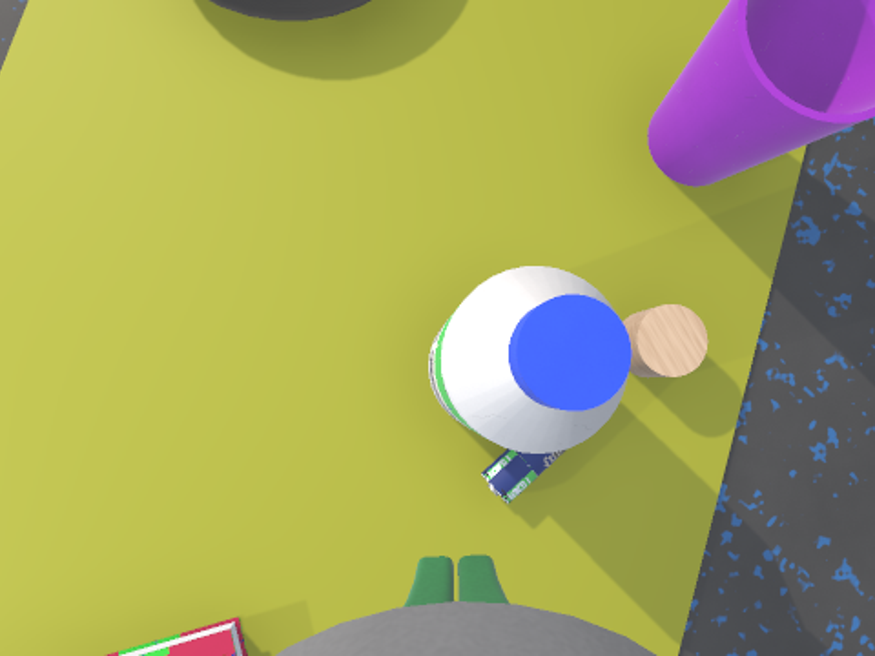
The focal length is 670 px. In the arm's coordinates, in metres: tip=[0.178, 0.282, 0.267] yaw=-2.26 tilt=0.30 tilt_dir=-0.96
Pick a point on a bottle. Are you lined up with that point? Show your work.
Bottle: at (544, 359)
Going straight down, the gripper lands at: (420, 465)
Offset right in the picture ≈ 0.027 m
Offset up in the picture ≈ 0.043 m
Picture right, in the arm's axes = (cos(yaw), sin(yaw)) = (cos(-2.26), sin(-2.26)) = (-0.636, -0.772)
Picture up, in the arm's axes = (-sin(yaw), cos(yaw)) = (0.772, -0.636)
Move = offset right · picture right + offset up · picture up = 0.027 · (-0.636, -0.772) + 0.043 · (0.772, -0.636) = (0.016, -0.048) m
Goal = tip + move = (0.178, 0.282) + (0.016, -0.048) = (0.194, 0.234) m
Distance to move = √(0.016² + (-0.048)²) = 0.051 m
Lined up (within 0.02 m)? 0.051 ≥ 0.02, so no
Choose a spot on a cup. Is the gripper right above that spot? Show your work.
Cup: at (801, 61)
Going straight down, the gripper lands at: (420, 465)
Offset right in the picture ≈ 0.162 m
Offset up in the picture ≈ 0.170 m
Picture right, in the arm's axes = (cos(yaw), sin(yaw)) = (cos(-2.26), sin(-2.26)) = (-0.636, -0.772)
Picture up, in the arm's axes = (-sin(yaw), cos(yaw)) = (0.772, -0.636)
Move = offset right · picture right + offset up · picture up = 0.162 · (-0.636, -0.772) + 0.170 · (0.772, -0.636) = (0.028, -0.233) m
Goal = tip + move = (0.178, 0.282) + (0.028, -0.233) = (0.206, 0.049) m
Distance to move = √(0.028² + (-0.233)²) = 0.235 m
Lined up (within 0.02 m)? 0.235 ≥ 0.02, so no
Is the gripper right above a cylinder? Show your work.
Cylinder: at (666, 341)
Going straight down, the gripper lands at: (420, 465)
Offset right in the picture ≈ 0.107 m
Offset up in the picture ≈ 0.054 m
Picture right, in the arm's axes = (cos(yaw), sin(yaw)) = (cos(-2.26), sin(-2.26)) = (-0.636, -0.772)
Picture up, in the arm's axes = (-sin(yaw), cos(yaw)) = (0.772, -0.636)
Move = offset right · picture right + offset up · picture up = 0.107 · (-0.636, -0.772) + 0.054 · (0.772, -0.636) = (-0.026, -0.117) m
Goal = tip + move = (0.178, 0.282) + (-0.026, -0.117) = (0.152, 0.165) m
Distance to move = √((-0.026)² + (-0.117)²) = 0.120 m
Lined up (within 0.02 m)? 0.120 ≥ 0.02, so no
